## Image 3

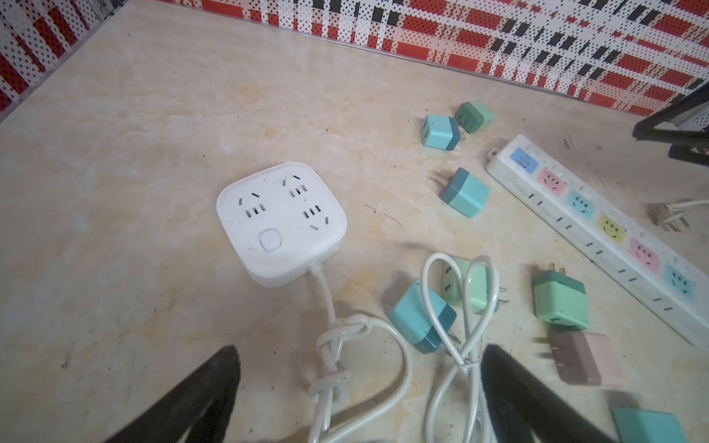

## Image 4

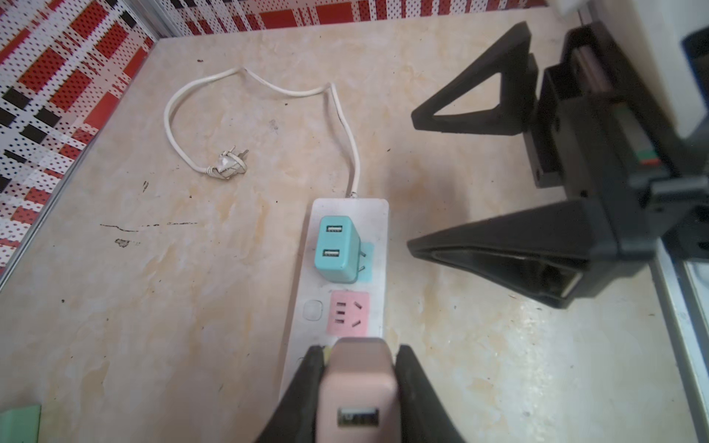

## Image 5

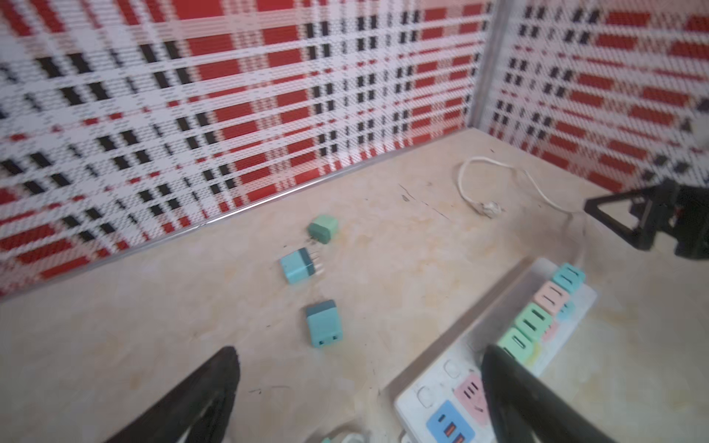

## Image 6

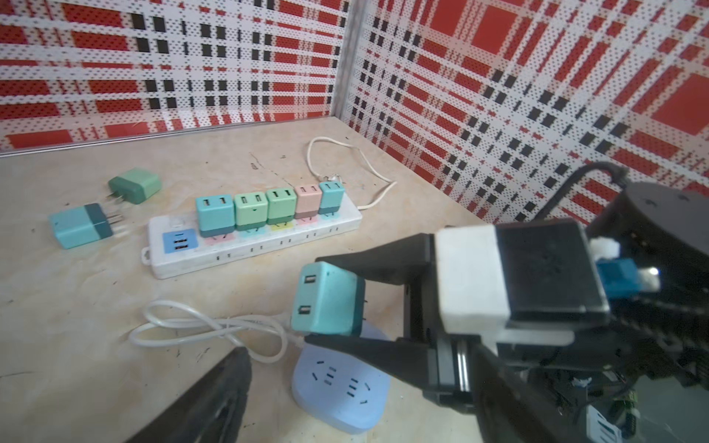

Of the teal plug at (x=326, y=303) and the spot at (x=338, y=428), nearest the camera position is the teal plug at (x=326, y=303).
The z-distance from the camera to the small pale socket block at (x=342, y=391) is 248 millimeters.
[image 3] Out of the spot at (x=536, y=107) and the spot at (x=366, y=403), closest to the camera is the spot at (x=366, y=403).
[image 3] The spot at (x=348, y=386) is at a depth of 196 millimeters.
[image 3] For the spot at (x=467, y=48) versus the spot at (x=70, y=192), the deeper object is the spot at (x=467, y=48).
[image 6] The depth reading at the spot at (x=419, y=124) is 720 millimeters.
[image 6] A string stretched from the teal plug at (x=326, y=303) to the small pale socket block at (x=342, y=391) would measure 147 millimeters.
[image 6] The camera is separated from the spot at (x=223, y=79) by 583 millimeters.
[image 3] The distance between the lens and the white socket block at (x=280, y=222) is 218 millimeters.
